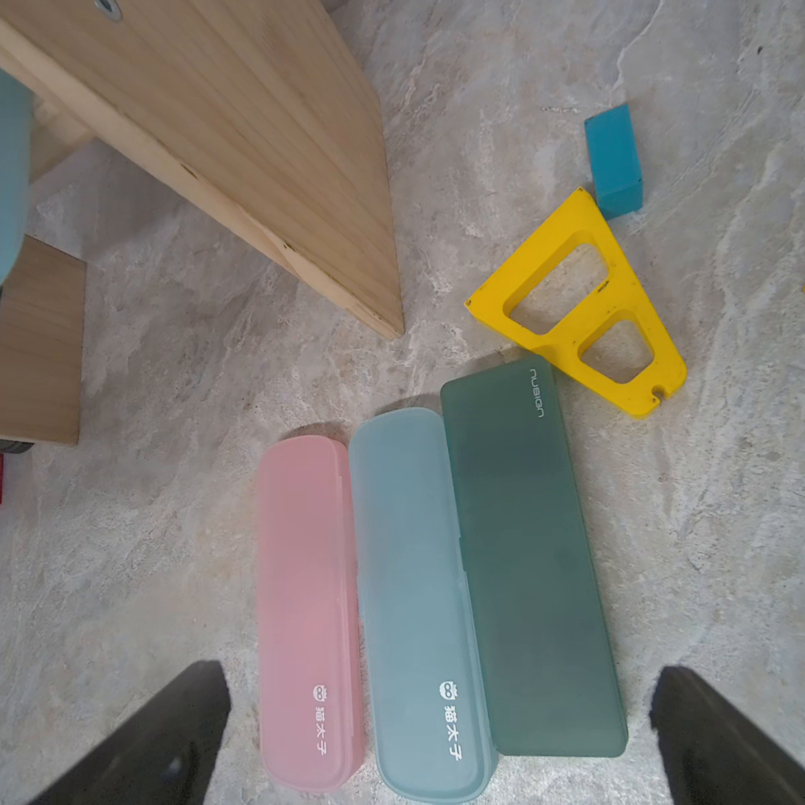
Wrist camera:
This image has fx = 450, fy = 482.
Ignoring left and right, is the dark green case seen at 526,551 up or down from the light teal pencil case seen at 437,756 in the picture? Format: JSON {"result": "up"}
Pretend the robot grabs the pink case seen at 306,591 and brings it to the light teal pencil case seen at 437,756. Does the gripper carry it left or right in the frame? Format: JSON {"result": "right"}
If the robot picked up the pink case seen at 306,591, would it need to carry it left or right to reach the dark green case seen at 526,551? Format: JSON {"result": "right"}
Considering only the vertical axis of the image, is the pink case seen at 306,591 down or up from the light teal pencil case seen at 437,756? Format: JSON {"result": "up"}
